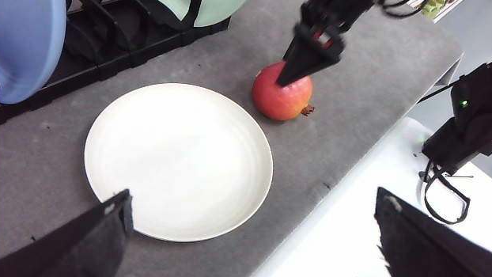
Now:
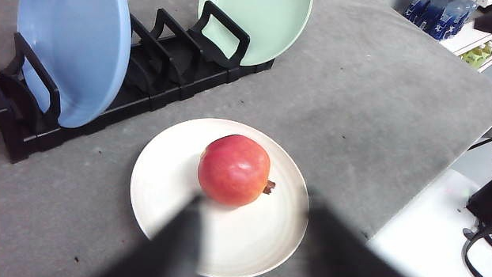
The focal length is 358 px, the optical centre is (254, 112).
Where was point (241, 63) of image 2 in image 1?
[195, 24]
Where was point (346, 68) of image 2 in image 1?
hidden
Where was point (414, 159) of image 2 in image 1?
[372, 110]
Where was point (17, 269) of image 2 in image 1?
out of view
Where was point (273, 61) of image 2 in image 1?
[228, 20]
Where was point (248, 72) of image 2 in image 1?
[204, 34]
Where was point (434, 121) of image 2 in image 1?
[390, 72]
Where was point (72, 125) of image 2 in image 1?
[13, 101]
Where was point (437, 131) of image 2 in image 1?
[393, 82]
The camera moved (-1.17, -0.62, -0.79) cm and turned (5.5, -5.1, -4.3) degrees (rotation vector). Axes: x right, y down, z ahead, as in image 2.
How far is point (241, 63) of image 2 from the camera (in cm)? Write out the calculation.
Same point in image 1: (195, 24)
Lens distortion: small
Without the rotation = (195, 24) rotated by (-5.5, 5.1, 4.3) degrees = (233, 58)
Shift in x = 233 - 241 = -8 px, too small to triangulate
Depth by eye ≈ 56.3 cm
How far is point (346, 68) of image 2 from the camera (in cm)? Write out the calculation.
Same point in image 1: hidden, so can't triangulate
Depth by eye ≈ 70.6 cm
